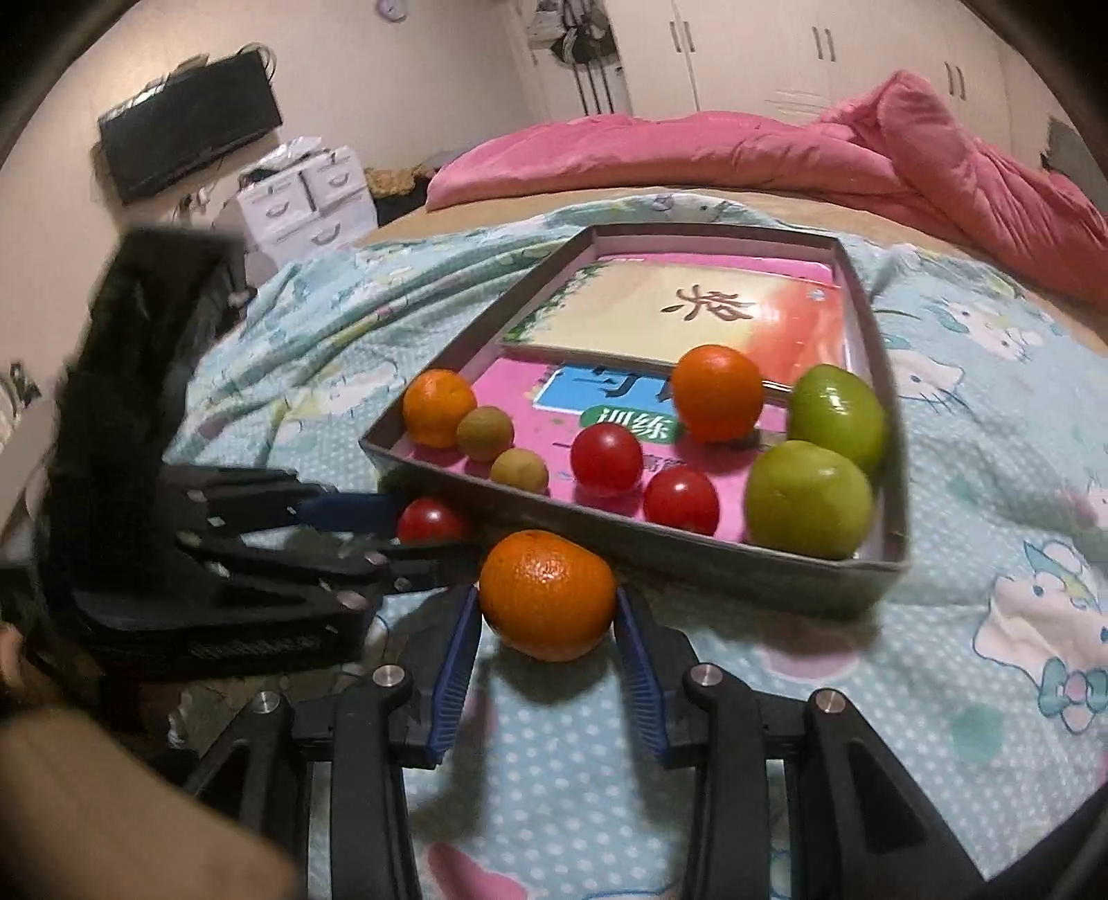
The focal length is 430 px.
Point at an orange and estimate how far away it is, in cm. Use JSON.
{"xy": [548, 594], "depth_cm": 10.9}
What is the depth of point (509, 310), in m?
0.272
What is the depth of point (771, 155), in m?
0.439
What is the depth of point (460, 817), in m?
0.096
